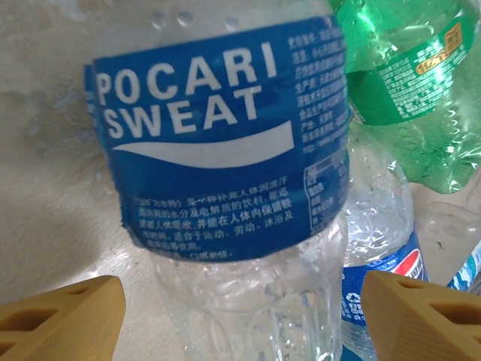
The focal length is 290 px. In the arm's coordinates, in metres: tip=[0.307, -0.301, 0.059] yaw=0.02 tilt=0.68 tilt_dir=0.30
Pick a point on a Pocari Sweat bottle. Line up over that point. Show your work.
Pocari Sweat bottle: pixel (225, 165)
Going straight down, the gripper lands at: (239, 285)
Error right in the image ≈ -0.019 m
Error up in the image ≈ 0.046 m
Image right, in the arm's axes = (cos(yaw), sin(yaw)) = (cos(0.02), sin(0.02)) = (1.000, 0.020)
Image up, in the arm's axes = (-sin(yaw), cos(yaw)) = (-0.020, 1.000)
Move = error right · image right + error up · image up = -0.019 · (1.000, 0.020) + 0.046 · (-0.020, 1.000) = (-0.020, 0.046) m
Target = tip + move = (0.307, -0.301) + (-0.020, 0.046) = (0.287, -0.255) m
Length of the move = √((-0.020)² + 0.046²) = 0.050 m
Already lined up (within 0.02 m)? 0.050 ≥ 0.02, so no
